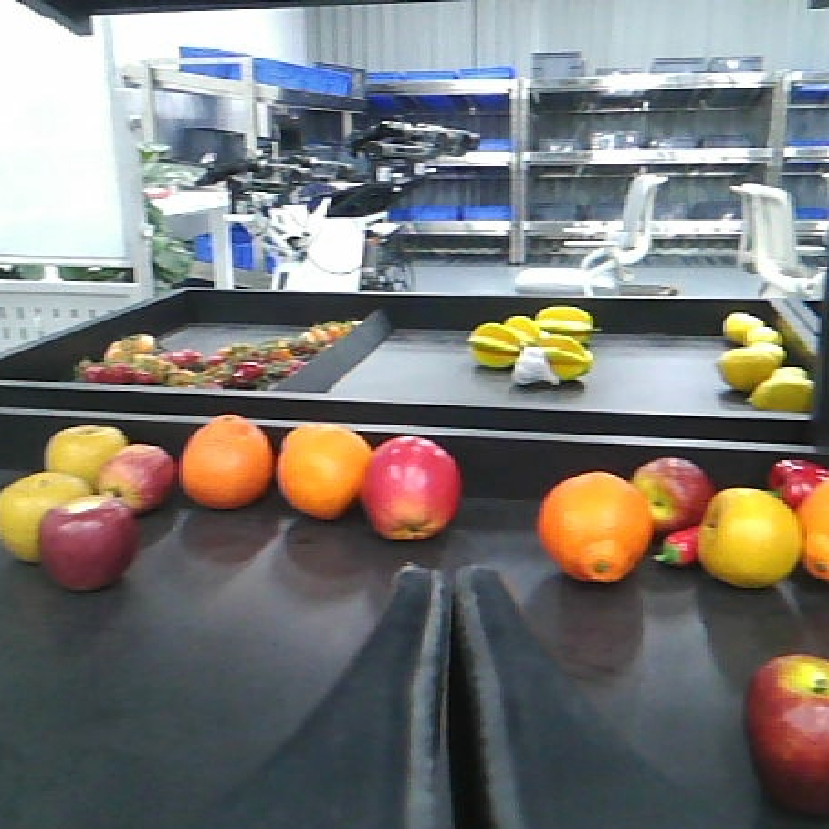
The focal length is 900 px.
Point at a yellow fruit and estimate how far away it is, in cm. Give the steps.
Pixel: (749, 530)
Edges: (749, 488), (749, 587)
Size in pixels = 587 - 488 = 99 px
Physical size ≈ 8.1 cm
Distance = focal length * physical size / size in pixels = 900 * 8.1 / 99 = 73.6 cm
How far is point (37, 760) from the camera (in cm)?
56.0
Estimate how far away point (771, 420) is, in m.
0.99
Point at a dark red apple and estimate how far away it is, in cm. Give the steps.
Pixel: (92, 530)
Edges: (84, 496), (95, 589)
Size in pixels = sqrt((95 - 84)^2 + (589 - 496)^2) = 94 px
Physical size ≈ 8.0 cm
Distance = focal length * physical size / size in pixels = 900 * 8.0 / 94 = 76.6 cm
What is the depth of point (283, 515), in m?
0.93
